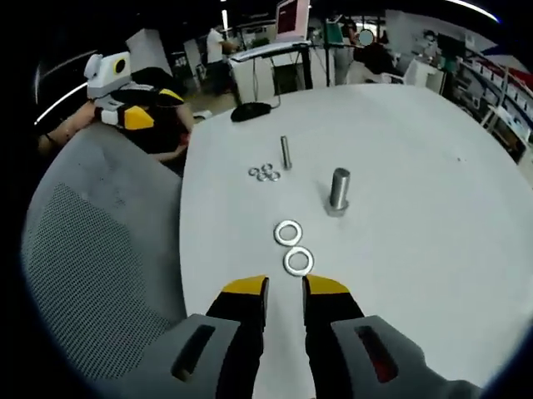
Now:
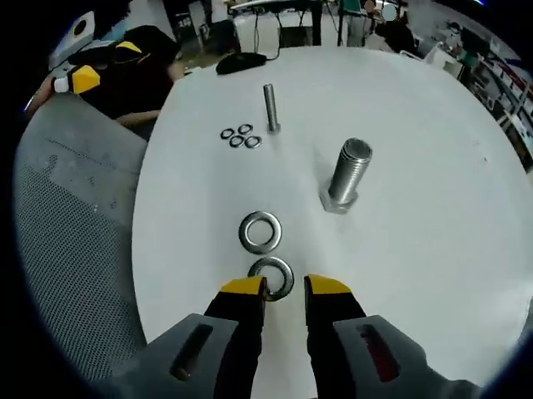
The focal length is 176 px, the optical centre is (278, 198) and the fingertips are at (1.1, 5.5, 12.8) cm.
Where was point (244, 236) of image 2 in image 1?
[277, 237]
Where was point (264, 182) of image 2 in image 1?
[286, 202]
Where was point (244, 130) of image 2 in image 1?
[266, 168]
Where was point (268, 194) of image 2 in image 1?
[290, 210]
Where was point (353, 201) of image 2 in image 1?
[347, 206]
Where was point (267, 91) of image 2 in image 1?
[283, 141]
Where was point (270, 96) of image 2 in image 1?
[285, 145]
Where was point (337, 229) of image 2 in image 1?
[336, 229]
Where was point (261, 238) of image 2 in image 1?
[290, 237]
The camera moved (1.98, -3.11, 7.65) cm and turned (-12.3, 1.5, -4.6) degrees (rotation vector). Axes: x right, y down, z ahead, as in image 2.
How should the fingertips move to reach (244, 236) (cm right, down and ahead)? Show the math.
In image 1: (277, 237)
Lens distortion: small
With the camera's turn undone = (277, 237) rotated by (12.3, -1.5, 4.6) degrees = (271, 198)
Disparity in y = 198 - 236 = -38 px
Pixels from centre = 198 - 198 = 0 px
Depth = (focal length · move down - pixels from centre · move ahead) / disparity = (176 · (-3.11) - 0 · 7.65) / (-38) = (-547.36 - 0) / (-38) = -547.36 / (-38) = 14.4 cm
Right of the camera = (x - centre x) · depth / focal length = (244 - 278) · 14.4 / 176 = -2.8 cm
Down from the camera = (y - centre y) · depth / focal length = (236 - 198) · 14.4 / 176 = 3.1 cm
From the fingertips = (right, down, depth) - fingertips = (-2.8, 3.1, 14.4) - (1.1, 5.5, 12.8) = (-3.9, -2.4, 1.6) cm
Would the fingertips close on that exact spot? no
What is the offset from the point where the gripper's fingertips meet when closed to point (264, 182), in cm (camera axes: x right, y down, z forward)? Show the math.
In image 1: (286, 202)
Lens distortion: small
With the camera's turn undone = (286, 202) rotated by (12.3, -1.5, 4.6) degrees = (283, 164)
Disparity in x = 283 - 264 = 19 px
Pixels from centre = 283 - 278 = 5 px
Depth = (focal length · move right - pixels from centre · move ahead) / disparity = (176 · 1.98 - 5 · 7.65) / 19 = (348.48 - 38.25) / 19 = 310.23 / 19 = 16.3 cm
Right of the camera = (x - centre x) · depth / focal length = (264 - 278) · 16.3 / 176 = -1.3 cm
Down from the camera = (y - centre y) · depth / focal length = (182 - 198) · 16.3 / 176 = -1.5 cm
From the fingertips = (right, down, depth) - fingertips = (-1.3, -1.5, 16.3) - (1.1, 5.5, 12.8) = (-2.4, -7.0, 3.5) cm
Would the fingertips close on that exact spot? no
